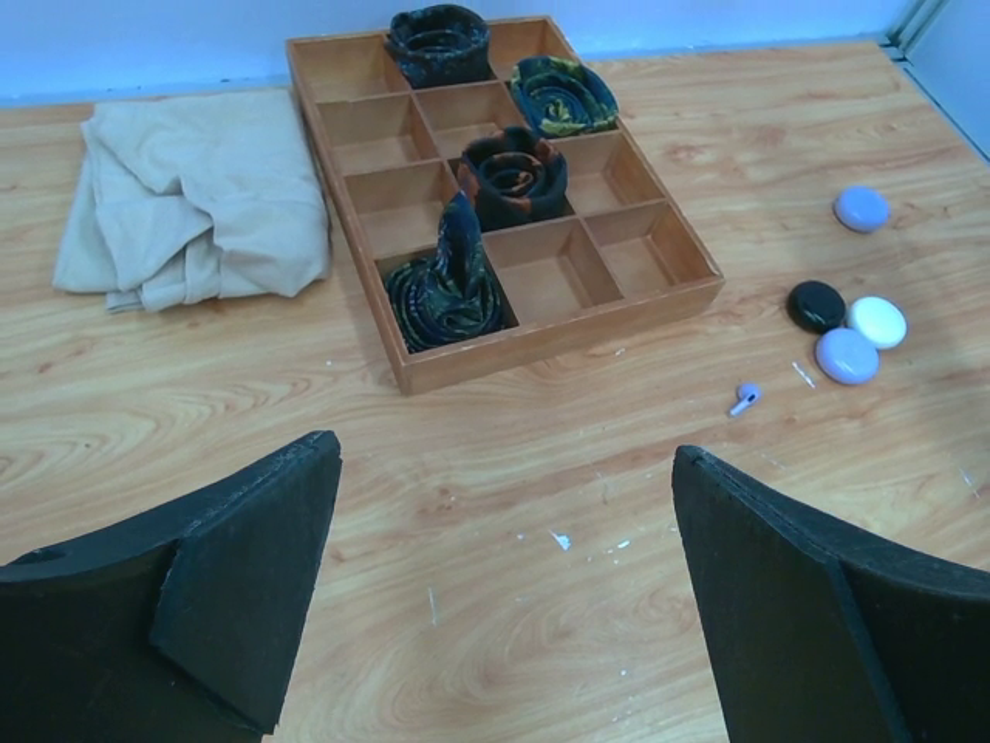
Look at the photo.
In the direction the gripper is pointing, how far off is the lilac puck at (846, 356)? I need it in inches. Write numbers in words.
ten inches

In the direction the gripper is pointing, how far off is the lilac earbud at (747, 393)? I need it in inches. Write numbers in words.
eight inches

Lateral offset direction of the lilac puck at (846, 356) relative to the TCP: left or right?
right

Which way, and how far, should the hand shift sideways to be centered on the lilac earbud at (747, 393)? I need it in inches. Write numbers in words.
seven inches to the right

